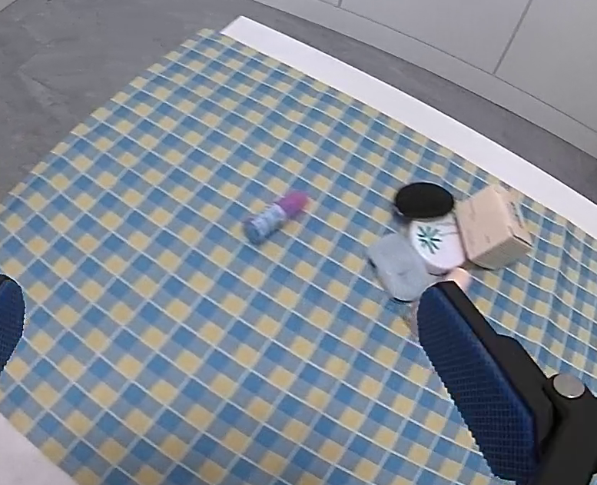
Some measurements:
Q1. the spot at (250, 26) further from lens than the spot at (217, 109)
Return a boolean.
A1. true

Q2. Distance of the spot at (336, 454) from the lens?
A2. 304 mm

Q3. Quick one: depth of the spot at (492, 11)?
A3. 1017 mm

Q4. Would you say the spot at (582, 69) or the spot at (595, 285) is farther from the camera?
A4. the spot at (582, 69)

Q5. What's the camera's distance to the spot at (154, 151)?
A5. 391 mm

Q6. Determine the distance from the spot at (217, 109) to the spot at (250, 26).
A6. 145 mm

